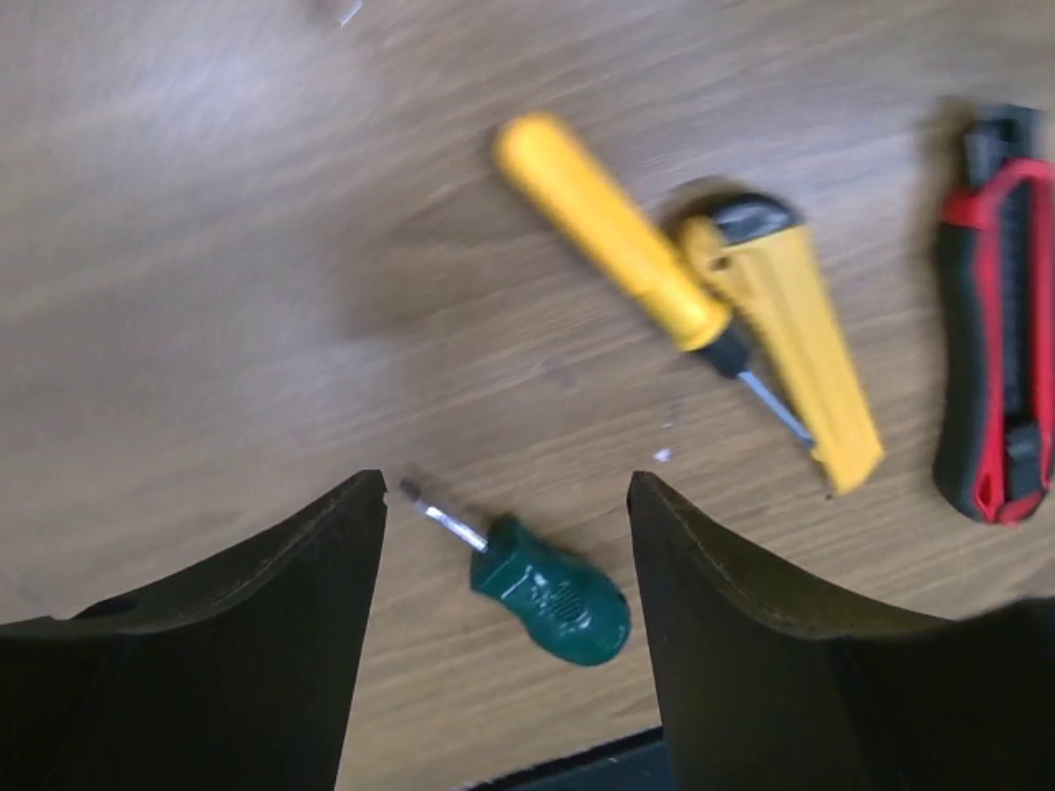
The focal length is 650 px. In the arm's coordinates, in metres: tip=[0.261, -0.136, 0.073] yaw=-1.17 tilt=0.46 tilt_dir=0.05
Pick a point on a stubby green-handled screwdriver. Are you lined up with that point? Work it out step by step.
Stubby green-handled screwdriver: pixel (572, 610)
Where the gripper would land: (479, 381)
Offset right in the image ≈ 0.025 m
Offset up in the image ≈ -0.074 m
Image right, in the arm's axes = (cos(yaw), sin(yaw)) = (cos(-1.17), sin(-1.17)) = (0.390, -0.921)
Image up, in the arm's axes = (-sin(yaw), cos(yaw)) = (0.921, 0.390)
Move = offset right × image right + offset up × image up = 0.025 × (0.390, -0.921) + (-0.074) × (0.921, 0.390) = (-0.058, -0.052) m
Target = tip + move = (0.261, -0.136) + (-0.058, -0.052) = (0.203, -0.188) m
Distance to move = √((-0.058)² + (-0.052)²) = 0.078 m
Lined up (within 0.02 m)? 0.078 ≥ 0.02, so no
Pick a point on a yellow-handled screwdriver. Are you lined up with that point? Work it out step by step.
Yellow-handled screwdriver: pixel (539, 155)
Where the gripper would land: (479, 381)
Offset right in the image ≈ 0.015 m
Offset up in the image ≈ 0.067 m
Image right, in the arm's axes = (cos(yaw), sin(yaw)) = (cos(-1.17), sin(-1.17)) = (0.390, -0.921)
Image up, in the arm's axes = (-sin(yaw), cos(yaw)) = (0.921, 0.390)
Move = offset right × image right + offset up × image up = 0.015 × (0.390, -0.921) + 0.067 × (0.921, 0.390) = (0.068, 0.012) m
Target = tip + move = (0.261, -0.136) + (0.068, 0.012) = (0.329, -0.124) m
Distance to move = √(0.068² + 0.012²) = 0.069 m
Lined up (within 0.02 m)? 0.069 ≥ 0.02, so no
